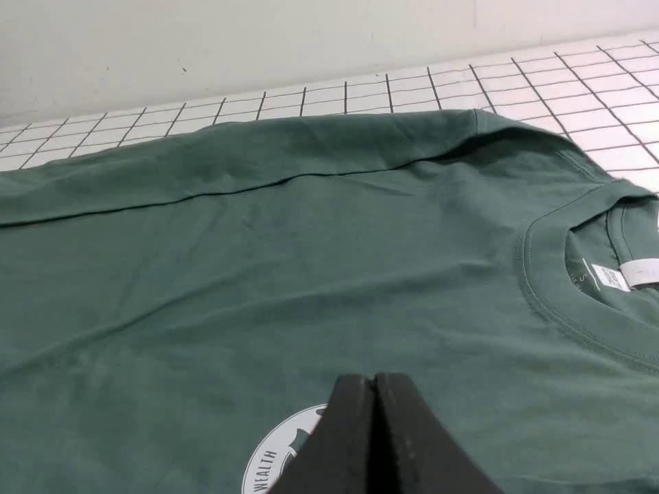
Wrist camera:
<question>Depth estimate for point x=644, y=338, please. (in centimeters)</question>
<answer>Roughly 31.0 cm.</answer>
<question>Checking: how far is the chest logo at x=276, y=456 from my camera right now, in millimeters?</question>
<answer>About 289 mm from the camera.</answer>
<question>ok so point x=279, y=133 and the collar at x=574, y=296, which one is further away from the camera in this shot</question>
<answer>The farther one is point x=279, y=133.</answer>
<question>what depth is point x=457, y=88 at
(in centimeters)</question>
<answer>Maybe 67.5 cm.</answer>
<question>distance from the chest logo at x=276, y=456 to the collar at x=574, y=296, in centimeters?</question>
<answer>My estimate is 18.6 cm.</answer>
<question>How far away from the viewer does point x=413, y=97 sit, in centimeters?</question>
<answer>Depth: 68.6 cm.</answer>
